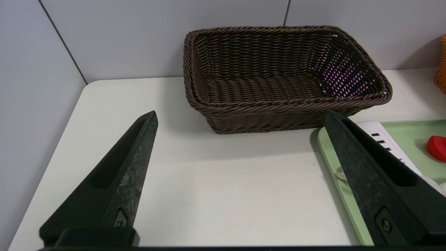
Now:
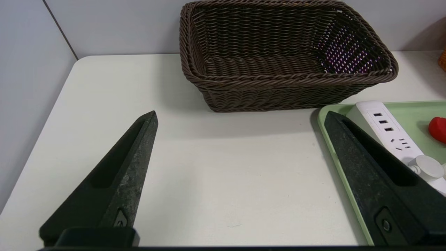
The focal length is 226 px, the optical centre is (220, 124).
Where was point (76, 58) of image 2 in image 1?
[86, 82]
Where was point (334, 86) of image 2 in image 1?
[331, 109]
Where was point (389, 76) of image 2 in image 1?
[383, 99]
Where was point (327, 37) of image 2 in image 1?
[324, 59]
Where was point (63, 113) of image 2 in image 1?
[73, 137]
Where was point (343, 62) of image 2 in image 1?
[340, 83]
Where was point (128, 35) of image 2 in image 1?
[135, 61]
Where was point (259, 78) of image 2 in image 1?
[259, 104]
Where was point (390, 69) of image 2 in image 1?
[384, 92]
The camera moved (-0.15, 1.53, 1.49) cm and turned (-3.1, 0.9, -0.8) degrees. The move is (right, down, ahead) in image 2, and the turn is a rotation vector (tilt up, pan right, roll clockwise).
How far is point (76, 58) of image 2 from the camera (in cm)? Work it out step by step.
Same point in image 1: (86, 82)
Lens distortion: small
Corrected for the turn = (86, 82) rotated by (3.1, -0.9, 0.8) degrees = (80, 67)
Shift in y = 67 - 58 = 9 px, too small to triangulate
Depth by eye ≈ 45.6 cm
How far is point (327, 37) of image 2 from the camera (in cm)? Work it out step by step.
Same point in image 1: (324, 59)
Lens distortion: small
Corrected for the turn = (324, 59) rotated by (3.1, -0.9, 0.8) degrees = (322, 48)
Shift in y = 48 - 37 = 11 px
Pixels from centre = 48 - 124 = -76 px
Depth = (focal length × move down - pixels from centre × move ahead) / shift = (226 × 1.53 - (-76) × 1.49) / 11 = (345.78 - (-113.24)) / 11 = 459.02 / 11 = 41.7 cm
